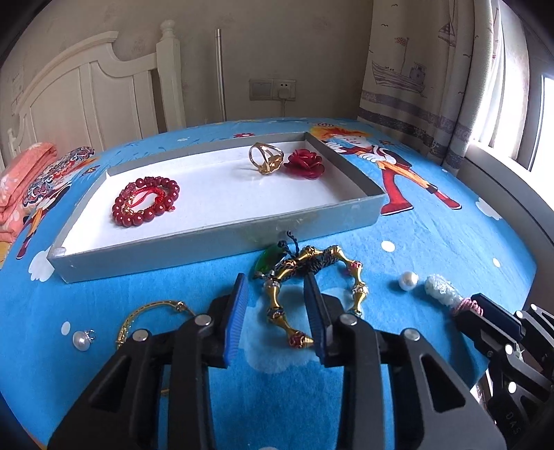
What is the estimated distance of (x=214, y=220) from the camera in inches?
7.02

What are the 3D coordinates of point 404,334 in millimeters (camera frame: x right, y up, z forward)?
(48, -40, 62)

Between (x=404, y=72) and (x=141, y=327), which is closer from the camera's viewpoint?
(x=141, y=327)

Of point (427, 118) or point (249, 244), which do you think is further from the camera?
point (427, 118)

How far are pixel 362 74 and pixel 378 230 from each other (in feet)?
2.67

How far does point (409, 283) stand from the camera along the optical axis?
12.0 cm

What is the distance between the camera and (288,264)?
0.13 m

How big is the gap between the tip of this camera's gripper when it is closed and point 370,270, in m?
0.07

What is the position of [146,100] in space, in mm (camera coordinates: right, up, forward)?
(-508, 500, 610)

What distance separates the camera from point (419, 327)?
102mm

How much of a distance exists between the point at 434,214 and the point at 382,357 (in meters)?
0.20

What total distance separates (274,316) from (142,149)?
41.4 cm

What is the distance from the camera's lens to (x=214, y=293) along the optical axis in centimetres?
12.7

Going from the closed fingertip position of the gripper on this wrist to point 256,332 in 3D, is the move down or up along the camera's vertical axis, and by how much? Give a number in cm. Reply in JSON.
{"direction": "down", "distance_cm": 2.3}

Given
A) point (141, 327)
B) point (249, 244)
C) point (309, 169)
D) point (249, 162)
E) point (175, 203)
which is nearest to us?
point (141, 327)

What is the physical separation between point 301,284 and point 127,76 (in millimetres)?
955

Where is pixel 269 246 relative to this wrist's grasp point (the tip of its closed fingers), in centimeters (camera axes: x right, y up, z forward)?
(-0.5, 2.1, 2.2)

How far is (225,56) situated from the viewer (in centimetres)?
58.5

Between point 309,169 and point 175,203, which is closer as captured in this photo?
point 175,203

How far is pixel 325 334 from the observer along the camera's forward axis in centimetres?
7.1

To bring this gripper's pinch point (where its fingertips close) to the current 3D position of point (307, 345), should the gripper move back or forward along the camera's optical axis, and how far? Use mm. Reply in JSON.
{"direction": "back", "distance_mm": 31}

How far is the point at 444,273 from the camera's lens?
0.13 metres

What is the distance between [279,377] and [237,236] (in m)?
0.09

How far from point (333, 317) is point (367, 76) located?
0.68 meters

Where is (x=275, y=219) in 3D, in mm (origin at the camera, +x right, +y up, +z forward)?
(0, 6, 136)

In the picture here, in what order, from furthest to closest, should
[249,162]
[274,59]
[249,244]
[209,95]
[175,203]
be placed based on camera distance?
[209,95] → [274,59] → [249,162] → [175,203] → [249,244]

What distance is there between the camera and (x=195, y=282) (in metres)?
0.13
